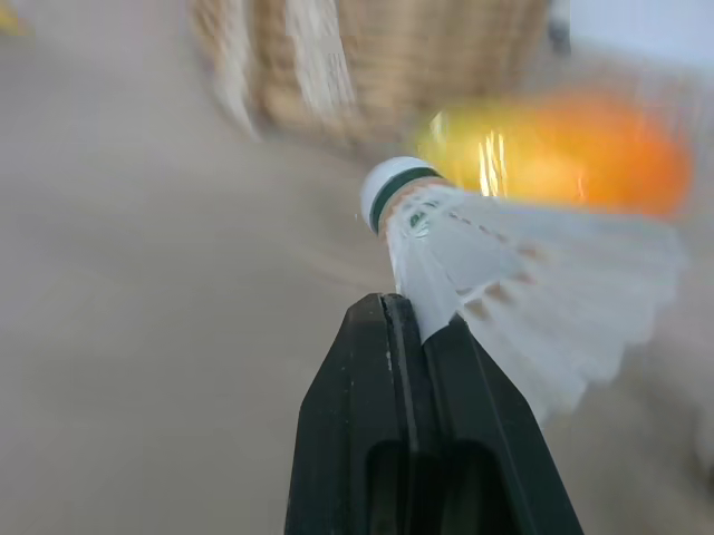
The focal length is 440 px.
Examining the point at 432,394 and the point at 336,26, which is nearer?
the point at 432,394

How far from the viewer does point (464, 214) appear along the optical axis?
0.107 m

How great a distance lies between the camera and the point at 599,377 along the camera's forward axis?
0.117 metres

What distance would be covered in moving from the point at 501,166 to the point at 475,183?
0.010 metres

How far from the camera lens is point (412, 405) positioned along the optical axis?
0.062 metres

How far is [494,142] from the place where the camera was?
0.498ft

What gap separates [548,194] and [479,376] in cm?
10.3

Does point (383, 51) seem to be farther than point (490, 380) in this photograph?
Yes

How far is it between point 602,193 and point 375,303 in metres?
0.104

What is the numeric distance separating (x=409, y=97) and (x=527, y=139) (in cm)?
7.0

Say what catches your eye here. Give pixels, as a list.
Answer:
- shuttlecock [501, 255]

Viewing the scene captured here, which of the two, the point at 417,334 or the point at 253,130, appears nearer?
the point at 417,334

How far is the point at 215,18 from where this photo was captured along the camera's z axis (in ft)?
0.662

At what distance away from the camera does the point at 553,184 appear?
0.146m

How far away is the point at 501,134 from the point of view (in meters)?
0.152

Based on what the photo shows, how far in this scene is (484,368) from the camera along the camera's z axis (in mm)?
66

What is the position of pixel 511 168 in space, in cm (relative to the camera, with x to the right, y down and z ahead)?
(5.2, -3.3, 14.9)

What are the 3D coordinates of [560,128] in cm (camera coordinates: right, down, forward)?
(6.7, -4.6, 14.7)
